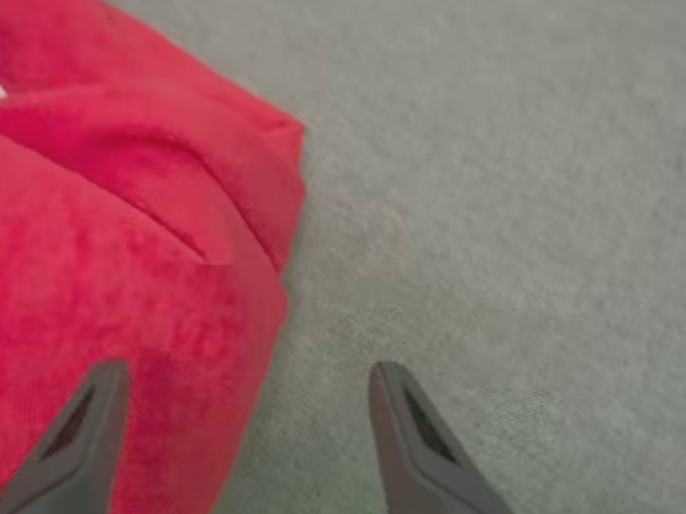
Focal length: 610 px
Tell me if pixel (1, 36) is beyond 40 cm from the camera. nope
Tell me if pixel (581, 159) is beyond 30 cm from the camera. nope
Tell me if pixel (474, 392) is beyond 8 cm from the camera. yep
Tell me if pixel (384, 242) is beyond 40 cm from the camera. nope
Tell me if pixel (438, 273) is beyond 12 cm from the camera. yep
